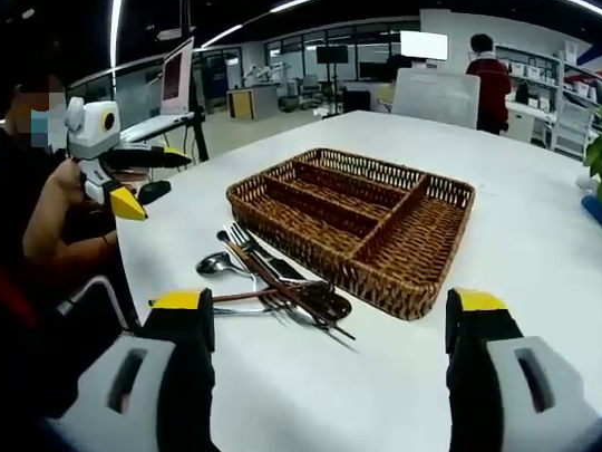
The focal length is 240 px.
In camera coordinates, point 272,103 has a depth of 446.6 cm.
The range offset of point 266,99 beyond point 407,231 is 402.6 cm.
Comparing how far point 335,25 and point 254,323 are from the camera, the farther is point 335,25.
